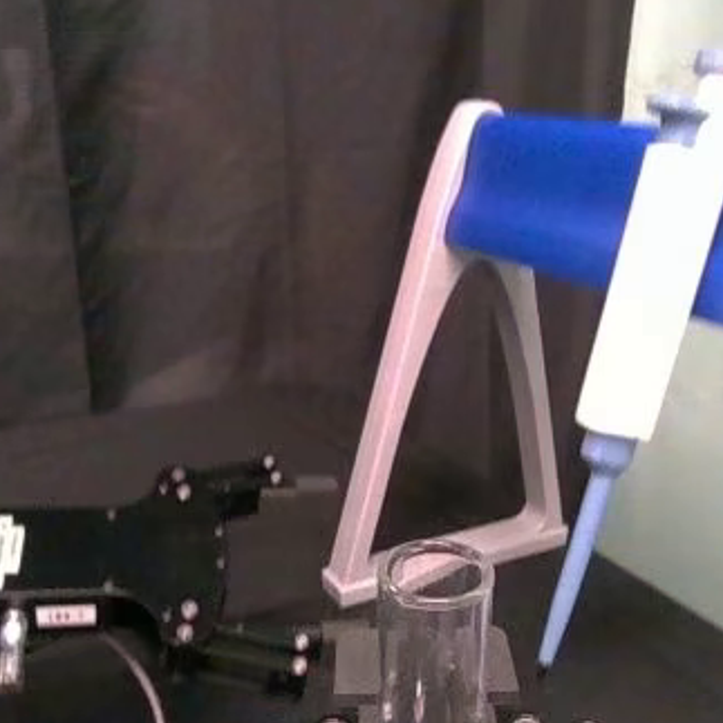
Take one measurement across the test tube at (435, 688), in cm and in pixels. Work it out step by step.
Real size ≈ 1.6 cm
Edges: (381, 688), (482, 688)
Size in the image = 482 - 381 = 101 px
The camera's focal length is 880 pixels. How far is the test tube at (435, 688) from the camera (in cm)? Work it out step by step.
Distance = focal length · real size / size in the image = 880 · 1.6 / 101 = 13.9 cm
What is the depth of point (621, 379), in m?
0.32
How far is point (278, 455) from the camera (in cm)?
70.9
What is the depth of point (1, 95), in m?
0.65
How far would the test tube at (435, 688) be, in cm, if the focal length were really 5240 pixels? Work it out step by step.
Distance = focal length · real size / size in the image = 5240 · 1.6 / 101 = 83.0 cm
